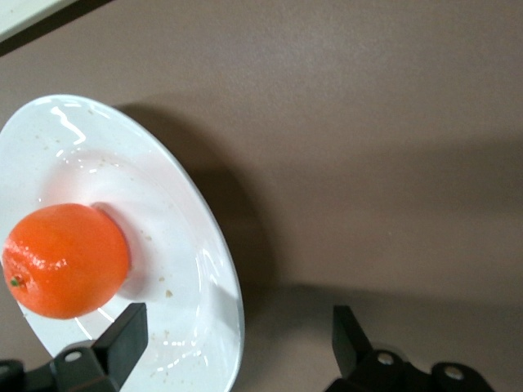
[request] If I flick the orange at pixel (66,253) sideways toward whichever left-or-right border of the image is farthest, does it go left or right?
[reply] right
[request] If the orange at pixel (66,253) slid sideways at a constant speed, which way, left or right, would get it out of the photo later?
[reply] right
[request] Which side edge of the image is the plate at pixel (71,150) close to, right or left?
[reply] left
